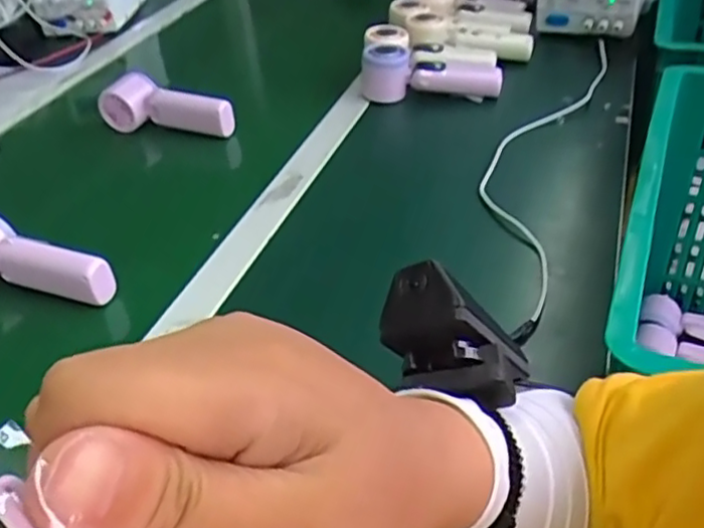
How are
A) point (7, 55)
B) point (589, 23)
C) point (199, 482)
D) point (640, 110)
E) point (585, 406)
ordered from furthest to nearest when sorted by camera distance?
point (7, 55), point (589, 23), point (640, 110), point (585, 406), point (199, 482)

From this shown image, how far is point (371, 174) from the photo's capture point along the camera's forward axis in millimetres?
750

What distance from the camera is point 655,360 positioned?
15.39 inches

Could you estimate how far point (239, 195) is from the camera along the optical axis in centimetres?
88.7

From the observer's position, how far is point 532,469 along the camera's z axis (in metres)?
0.272

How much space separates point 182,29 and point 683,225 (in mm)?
1148

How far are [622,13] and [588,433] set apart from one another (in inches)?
28.33

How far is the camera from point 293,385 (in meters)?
0.138

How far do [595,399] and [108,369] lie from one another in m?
0.241

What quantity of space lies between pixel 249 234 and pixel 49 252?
190 millimetres

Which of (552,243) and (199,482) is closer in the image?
(199,482)

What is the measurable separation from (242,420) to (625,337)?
0.337 meters

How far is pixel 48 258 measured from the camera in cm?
55.6

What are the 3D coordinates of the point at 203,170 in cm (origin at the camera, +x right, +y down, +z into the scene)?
(-19.0, -12.0, 85.8)

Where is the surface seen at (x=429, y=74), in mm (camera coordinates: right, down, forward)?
(93, -226, 804)

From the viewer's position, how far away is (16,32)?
112.9 centimetres

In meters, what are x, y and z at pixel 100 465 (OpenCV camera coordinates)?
(-0.044, 0.035, 0.117)

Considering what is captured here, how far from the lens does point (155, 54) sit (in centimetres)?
131.0

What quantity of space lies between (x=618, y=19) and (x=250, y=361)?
2.871 feet

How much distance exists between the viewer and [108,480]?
4.62 inches

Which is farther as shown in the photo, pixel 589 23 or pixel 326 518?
pixel 589 23

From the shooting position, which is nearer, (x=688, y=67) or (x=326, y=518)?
(x=326, y=518)

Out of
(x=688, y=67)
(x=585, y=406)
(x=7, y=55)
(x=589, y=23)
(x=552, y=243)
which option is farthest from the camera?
(x=7, y=55)
